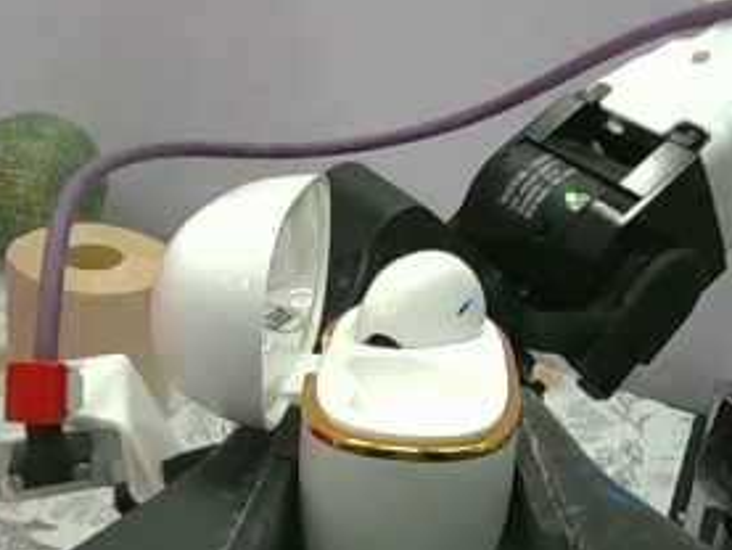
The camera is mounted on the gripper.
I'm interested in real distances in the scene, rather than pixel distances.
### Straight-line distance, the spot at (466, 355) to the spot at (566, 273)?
approximately 8.3 inches

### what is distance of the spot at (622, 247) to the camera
approximately 12.8 inches

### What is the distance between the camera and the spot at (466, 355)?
approximately 4.9 inches

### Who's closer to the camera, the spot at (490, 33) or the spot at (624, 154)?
the spot at (624, 154)

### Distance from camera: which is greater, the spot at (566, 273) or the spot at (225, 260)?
the spot at (566, 273)

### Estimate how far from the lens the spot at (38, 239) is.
approximately 26.8 inches

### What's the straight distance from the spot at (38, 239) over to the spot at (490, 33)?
approximately 15.0 inches

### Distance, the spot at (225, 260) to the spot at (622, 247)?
approximately 9.1 inches

